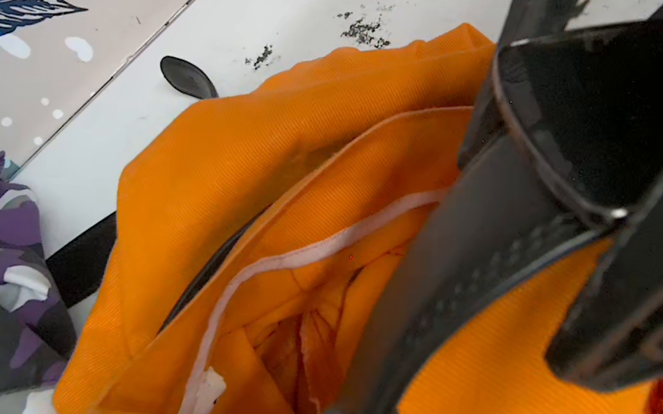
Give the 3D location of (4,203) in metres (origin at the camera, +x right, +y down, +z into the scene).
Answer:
(-0.235, -0.005, 0.384)

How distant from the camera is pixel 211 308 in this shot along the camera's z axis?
20.1cm

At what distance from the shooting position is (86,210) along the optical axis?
1.328ft

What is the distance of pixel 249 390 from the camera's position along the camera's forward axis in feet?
0.734

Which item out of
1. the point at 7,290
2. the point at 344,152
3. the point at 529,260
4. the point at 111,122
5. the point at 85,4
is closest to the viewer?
the point at 529,260

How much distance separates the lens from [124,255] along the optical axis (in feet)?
0.795

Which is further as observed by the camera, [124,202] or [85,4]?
[85,4]

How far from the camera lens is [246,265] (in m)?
0.206

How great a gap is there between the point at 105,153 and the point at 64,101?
117 millimetres

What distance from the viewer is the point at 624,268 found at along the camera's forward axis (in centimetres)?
6.8

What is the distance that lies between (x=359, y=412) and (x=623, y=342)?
0.042m

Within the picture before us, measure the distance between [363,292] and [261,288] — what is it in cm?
4.3

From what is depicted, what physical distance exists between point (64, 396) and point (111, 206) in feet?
0.593

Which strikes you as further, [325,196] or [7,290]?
[7,290]

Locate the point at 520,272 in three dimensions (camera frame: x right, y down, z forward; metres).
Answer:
(0.028, 0.009, 0.075)

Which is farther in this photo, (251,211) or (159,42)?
(159,42)

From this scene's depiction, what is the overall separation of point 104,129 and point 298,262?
315mm

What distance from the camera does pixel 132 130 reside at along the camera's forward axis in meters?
0.443

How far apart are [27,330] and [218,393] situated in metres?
0.115

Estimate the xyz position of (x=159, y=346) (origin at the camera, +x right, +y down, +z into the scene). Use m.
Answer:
(-0.060, 0.044, 0.191)

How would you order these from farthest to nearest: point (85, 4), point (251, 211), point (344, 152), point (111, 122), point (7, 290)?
point (85, 4)
point (111, 122)
point (7, 290)
point (251, 211)
point (344, 152)

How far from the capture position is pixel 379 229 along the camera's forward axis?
0.722 ft

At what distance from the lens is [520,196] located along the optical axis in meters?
0.081
